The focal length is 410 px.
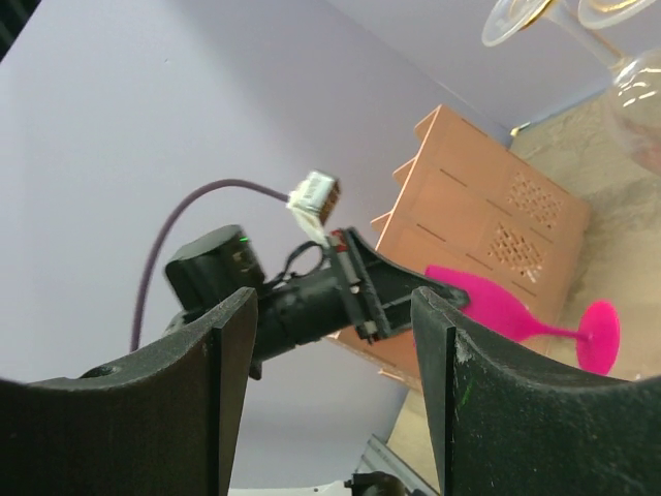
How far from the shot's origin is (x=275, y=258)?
0.79m

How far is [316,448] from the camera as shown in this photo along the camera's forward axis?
2.517 ft

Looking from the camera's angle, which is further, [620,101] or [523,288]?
[523,288]

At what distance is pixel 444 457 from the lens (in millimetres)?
105

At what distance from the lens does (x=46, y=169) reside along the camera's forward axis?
27.37 inches

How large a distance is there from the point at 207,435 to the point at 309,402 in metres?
0.72

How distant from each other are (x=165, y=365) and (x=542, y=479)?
69mm

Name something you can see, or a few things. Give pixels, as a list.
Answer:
- pink glass [496,310]

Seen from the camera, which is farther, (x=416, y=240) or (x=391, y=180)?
(x=391, y=180)

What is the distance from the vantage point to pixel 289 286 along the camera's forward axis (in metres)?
0.35

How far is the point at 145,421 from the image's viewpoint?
6.3 centimetres

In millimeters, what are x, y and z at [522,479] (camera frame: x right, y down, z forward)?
(31, 38, 67)

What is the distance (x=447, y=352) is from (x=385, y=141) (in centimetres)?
80.2

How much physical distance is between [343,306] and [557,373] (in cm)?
27.4

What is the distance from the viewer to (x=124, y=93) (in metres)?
0.73

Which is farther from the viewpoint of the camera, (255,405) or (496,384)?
(255,405)

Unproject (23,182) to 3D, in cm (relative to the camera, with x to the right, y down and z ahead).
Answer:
(-53.8, -12.2, 68.6)

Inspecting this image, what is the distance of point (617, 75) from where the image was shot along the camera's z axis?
249mm
